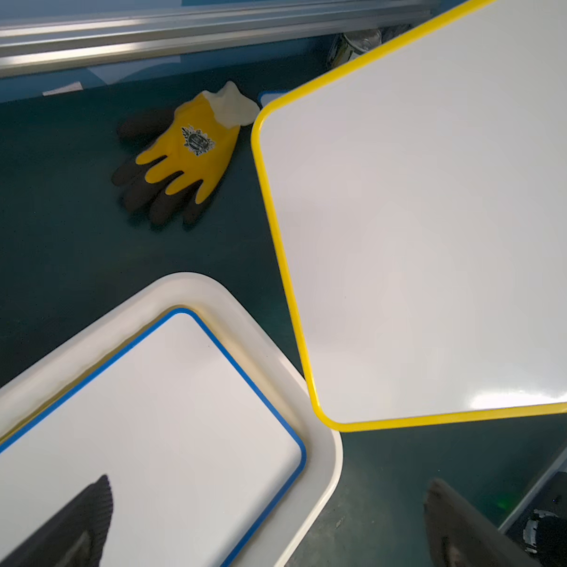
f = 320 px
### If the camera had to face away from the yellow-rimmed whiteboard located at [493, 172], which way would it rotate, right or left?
left

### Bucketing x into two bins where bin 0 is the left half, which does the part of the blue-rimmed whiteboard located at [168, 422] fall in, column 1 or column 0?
column 0

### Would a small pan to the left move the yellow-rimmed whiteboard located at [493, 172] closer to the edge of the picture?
yes

